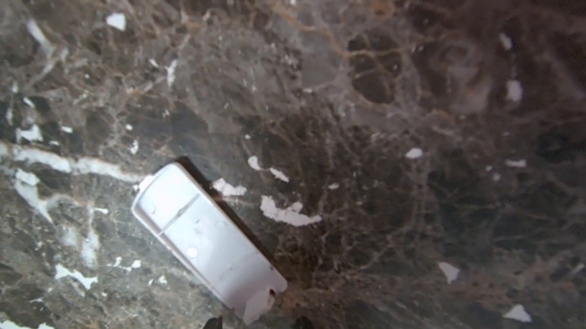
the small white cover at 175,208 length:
6cm
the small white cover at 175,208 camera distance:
9cm
